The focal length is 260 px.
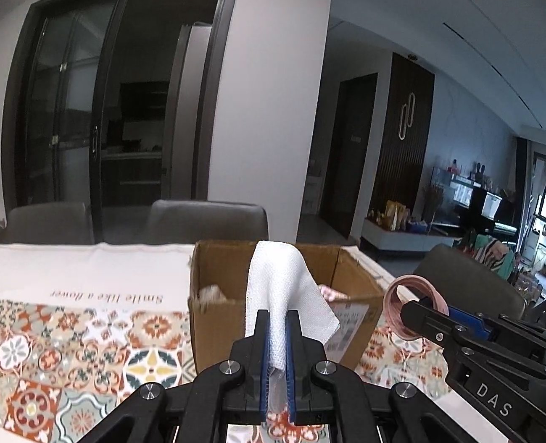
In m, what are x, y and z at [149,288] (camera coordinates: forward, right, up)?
(0.480, -0.257, -0.132)

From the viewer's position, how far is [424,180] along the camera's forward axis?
8.866 ft

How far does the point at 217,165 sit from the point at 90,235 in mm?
896

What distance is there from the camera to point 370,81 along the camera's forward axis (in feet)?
8.52

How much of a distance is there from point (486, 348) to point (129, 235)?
2762 mm

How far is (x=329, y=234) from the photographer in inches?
127.05

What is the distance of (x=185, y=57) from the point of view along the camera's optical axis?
1357mm

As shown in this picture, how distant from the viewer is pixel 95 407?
20.2cm

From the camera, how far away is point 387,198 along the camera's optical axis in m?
2.66

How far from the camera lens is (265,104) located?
1.38 m

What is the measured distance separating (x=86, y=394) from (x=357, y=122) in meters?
3.37

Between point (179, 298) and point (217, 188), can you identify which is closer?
point (179, 298)

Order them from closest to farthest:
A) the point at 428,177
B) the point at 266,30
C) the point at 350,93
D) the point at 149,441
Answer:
the point at 149,441 < the point at 266,30 < the point at 428,177 < the point at 350,93

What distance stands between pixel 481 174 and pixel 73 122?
5.53 metres

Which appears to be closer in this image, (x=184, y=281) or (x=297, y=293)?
(x=297, y=293)

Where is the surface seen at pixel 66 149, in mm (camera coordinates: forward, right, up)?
(2316, -2497, 974)

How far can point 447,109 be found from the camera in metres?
2.48

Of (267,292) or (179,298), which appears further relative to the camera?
(179,298)

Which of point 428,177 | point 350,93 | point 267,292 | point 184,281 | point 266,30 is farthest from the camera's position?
point 350,93

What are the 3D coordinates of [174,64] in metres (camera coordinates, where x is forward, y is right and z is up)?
(1.397, -0.645, 1.057)

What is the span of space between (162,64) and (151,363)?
3.61m

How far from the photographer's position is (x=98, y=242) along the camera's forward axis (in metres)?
1.45

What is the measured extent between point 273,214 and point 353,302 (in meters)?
1.36
